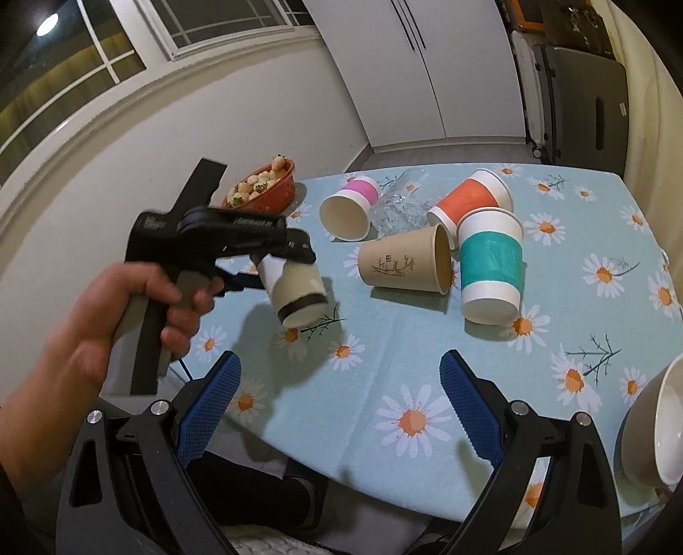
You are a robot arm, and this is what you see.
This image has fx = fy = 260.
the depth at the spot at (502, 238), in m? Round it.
approx. 0.20 m
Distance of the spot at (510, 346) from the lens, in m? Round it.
approx. 0.20 m
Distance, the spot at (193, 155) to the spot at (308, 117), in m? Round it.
approx. 0.68 m
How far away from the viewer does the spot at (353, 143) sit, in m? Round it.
approx. 1.47 m
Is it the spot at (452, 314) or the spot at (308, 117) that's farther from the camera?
the spot at (308, 117)
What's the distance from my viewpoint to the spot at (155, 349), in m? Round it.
approx. 0.15 m
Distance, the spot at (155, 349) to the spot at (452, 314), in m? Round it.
approx. 0.26 m
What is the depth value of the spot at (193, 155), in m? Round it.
approx. 0.68 m
